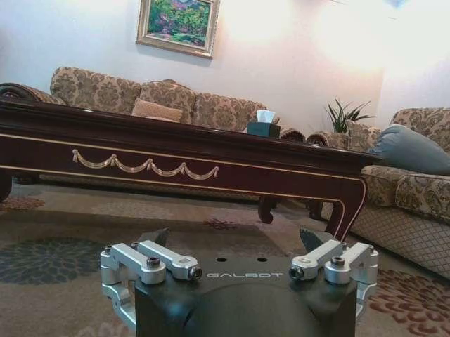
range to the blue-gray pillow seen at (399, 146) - 64.1 inches
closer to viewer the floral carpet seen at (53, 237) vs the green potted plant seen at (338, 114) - The floral carpet
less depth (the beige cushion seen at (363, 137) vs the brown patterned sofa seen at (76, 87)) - The beige cushion
